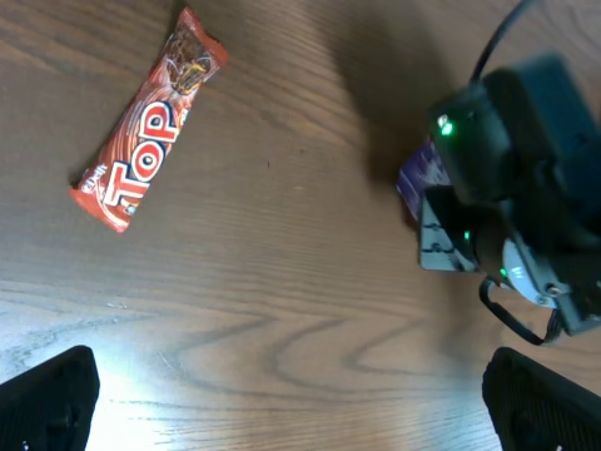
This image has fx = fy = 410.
Along the camera's viewing axis, pixel 68,216 is 0.305 metres out.
Pixel 49,410 lies at roughly 0.078 metres from the camera.
Along the camera's viewing axis, pixel 298,157 is 0.396 metres out.
Weighing pixel 490,221 against pixel 236,348 for camera distance, the nearer is pixel 490,221.
Seen from the camera, pixel 69,286 lies at a depth of 0.307 metres.
The estimated depth of pixel 243,341 from the camera is 0.378 metres.
